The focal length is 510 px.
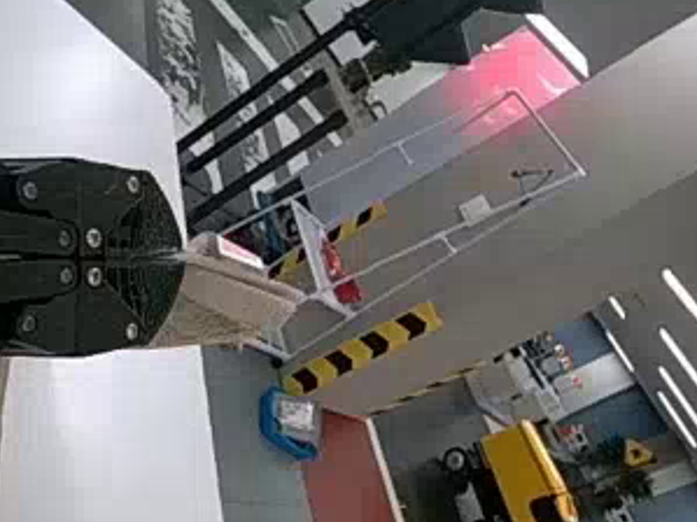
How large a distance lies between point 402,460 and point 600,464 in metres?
10.55

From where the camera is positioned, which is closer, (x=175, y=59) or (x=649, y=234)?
(x=649, y=234)

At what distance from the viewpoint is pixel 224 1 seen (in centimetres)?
546.4

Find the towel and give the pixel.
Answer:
(229, 301)

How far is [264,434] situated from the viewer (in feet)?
6.80

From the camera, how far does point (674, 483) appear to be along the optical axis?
1124.3cm

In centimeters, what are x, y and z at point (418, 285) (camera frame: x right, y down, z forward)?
(31.3, 10.9, 227.1)

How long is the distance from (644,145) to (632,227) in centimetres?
33.0

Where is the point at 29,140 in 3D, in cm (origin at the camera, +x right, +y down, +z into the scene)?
(-33.7, -12.7, 53.1)

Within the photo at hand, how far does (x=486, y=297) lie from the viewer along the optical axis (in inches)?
85.84

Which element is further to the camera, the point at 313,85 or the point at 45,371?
the point at 313,85

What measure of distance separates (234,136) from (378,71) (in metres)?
7.87

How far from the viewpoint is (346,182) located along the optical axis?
277.2 cm

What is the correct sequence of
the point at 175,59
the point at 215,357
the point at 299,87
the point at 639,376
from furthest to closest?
the point at 639,376 → the point at 175,59 → the point at 299,87 → the point at 215,357

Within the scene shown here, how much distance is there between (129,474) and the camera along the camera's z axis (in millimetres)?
434

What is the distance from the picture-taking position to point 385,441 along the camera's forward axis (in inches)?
126.77

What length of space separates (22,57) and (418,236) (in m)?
1.94

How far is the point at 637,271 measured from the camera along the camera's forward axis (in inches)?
95.32
